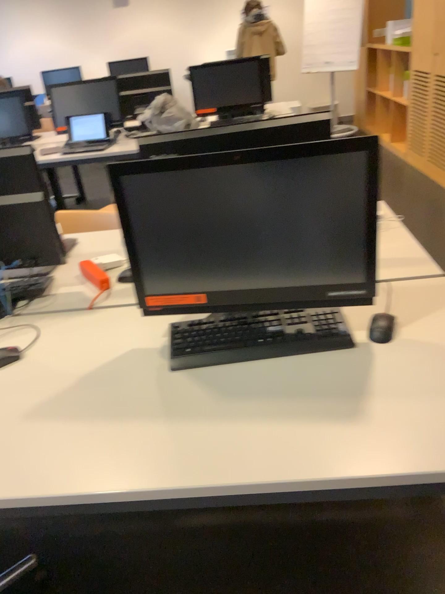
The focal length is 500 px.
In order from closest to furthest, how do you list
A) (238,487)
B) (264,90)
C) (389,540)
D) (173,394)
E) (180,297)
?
(238,487)
(173,394)
(180,297)
(389,540)
(264,90)

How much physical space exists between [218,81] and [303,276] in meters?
3.25

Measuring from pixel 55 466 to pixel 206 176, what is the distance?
674 millimetres

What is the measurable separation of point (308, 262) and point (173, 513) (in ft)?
3.31

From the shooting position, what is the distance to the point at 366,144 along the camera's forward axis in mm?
1029

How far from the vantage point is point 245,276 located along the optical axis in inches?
47.1

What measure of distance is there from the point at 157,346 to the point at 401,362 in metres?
0.59

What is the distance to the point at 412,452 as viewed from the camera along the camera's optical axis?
893mm

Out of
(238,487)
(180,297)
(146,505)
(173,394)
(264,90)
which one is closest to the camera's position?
(238,487)

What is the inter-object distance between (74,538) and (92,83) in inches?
137

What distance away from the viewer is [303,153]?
1.04 meters

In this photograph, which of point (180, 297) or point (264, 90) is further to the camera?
point (264, 90)

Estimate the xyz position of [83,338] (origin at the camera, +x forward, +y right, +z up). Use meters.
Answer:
(1.37, -0.38, -0.13)

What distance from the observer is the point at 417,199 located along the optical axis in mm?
4203

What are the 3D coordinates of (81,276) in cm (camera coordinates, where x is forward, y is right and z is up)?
(175, -49, 5)

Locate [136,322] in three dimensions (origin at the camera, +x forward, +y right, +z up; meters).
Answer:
(1.40, -0.24, -0.09)

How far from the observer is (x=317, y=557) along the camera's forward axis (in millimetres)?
1495

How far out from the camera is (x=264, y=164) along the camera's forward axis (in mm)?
1066

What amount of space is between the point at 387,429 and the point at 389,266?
0.71 meters

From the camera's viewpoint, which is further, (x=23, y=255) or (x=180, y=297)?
(x=23, y=255)

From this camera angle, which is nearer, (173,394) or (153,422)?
(153,422)

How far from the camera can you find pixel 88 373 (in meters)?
1.22

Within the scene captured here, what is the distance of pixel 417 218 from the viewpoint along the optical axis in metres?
3.94
